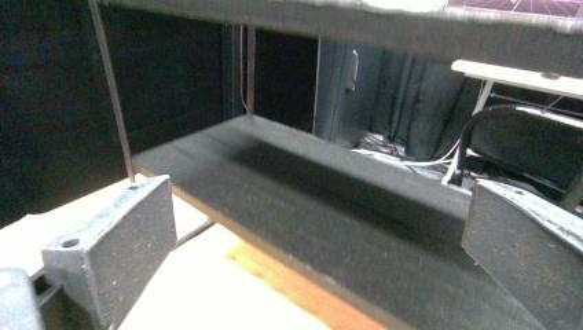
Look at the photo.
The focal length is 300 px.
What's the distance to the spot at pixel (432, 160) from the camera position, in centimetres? Somewhere near 157.5 cm.
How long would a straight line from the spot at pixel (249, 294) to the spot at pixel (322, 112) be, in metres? That's roughly 1.147 m.
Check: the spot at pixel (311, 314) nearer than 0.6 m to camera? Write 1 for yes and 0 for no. 1
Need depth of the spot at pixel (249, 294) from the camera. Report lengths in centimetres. Approximately 31.1 cm.
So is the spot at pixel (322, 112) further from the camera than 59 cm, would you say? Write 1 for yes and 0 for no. 1
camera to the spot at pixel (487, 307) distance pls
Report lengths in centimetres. Somewhere near 16.9 cm.
